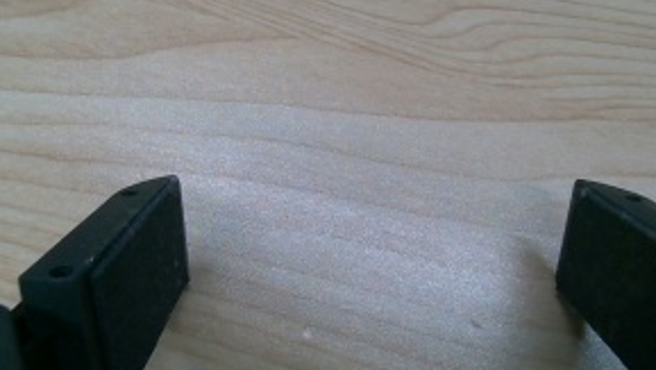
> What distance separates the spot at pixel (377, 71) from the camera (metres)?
Approx. 0.128 metres.
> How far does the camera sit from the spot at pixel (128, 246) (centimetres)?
Approx. 6.9 centimetres.
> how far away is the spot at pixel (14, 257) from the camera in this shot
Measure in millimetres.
Approx. 105 millimetres.
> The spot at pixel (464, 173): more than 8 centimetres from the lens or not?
Yes.
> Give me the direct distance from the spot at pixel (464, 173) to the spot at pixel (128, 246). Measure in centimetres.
Approx. 7.5 centimetres.
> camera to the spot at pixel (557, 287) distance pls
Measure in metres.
Approx. 0.101 metres.
